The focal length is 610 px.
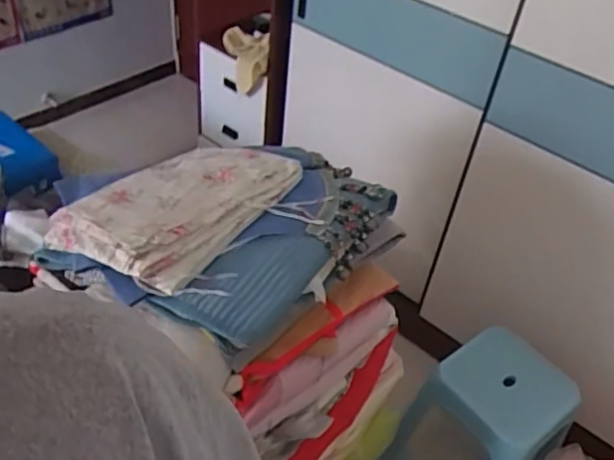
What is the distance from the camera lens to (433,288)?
2.021 meters

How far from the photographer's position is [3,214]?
152.6cm

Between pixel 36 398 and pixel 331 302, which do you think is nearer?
pixel 36 398

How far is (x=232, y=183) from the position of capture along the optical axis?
3.292ft

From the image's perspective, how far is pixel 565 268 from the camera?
167.8 cm

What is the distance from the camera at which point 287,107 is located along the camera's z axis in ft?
7.977

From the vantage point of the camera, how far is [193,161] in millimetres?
1089

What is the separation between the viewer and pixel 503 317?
6.108ft

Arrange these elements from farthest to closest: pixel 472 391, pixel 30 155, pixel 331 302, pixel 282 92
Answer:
pixel 282 92, pixel 30 155, pixel 472 391, pixel 331 302

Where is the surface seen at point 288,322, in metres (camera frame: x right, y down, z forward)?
(-0.028, 0.137, 0.904)

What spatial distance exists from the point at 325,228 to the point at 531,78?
711 millimetres

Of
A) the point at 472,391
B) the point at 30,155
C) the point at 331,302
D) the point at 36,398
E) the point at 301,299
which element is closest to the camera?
the point at 36,398

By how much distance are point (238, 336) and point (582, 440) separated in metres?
1.334

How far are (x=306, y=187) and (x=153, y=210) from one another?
0.915 feet

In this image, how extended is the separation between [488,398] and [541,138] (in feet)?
2.140

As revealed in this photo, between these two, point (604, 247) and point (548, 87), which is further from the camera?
point (604, 247)

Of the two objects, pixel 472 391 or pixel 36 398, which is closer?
pixel 36 398

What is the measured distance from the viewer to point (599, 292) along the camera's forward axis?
162.3 cm

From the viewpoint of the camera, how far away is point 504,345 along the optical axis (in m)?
1.486

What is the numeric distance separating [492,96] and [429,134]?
41.7 centimetres

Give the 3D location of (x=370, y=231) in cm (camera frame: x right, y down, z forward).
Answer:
(11.0, 0.3, 104.4)

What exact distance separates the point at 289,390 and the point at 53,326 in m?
0.746

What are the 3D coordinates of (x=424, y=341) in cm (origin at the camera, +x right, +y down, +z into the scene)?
(41.1, 38.8, 211.9)
